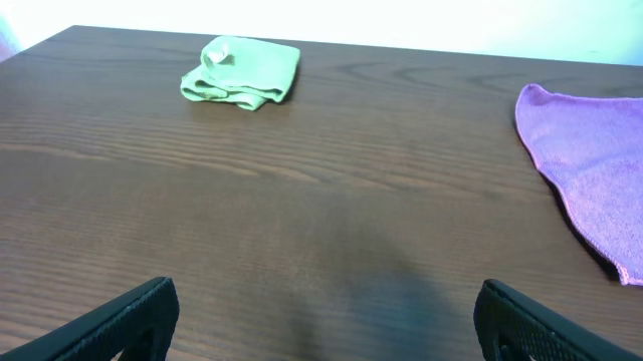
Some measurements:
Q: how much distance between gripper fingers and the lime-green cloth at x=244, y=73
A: Estimated at 15.2 inches.
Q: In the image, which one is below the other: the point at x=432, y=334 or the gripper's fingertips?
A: The point at x=432, y=334 appears below the gripper's fingertips in the image.
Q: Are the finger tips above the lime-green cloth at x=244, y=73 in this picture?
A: No.
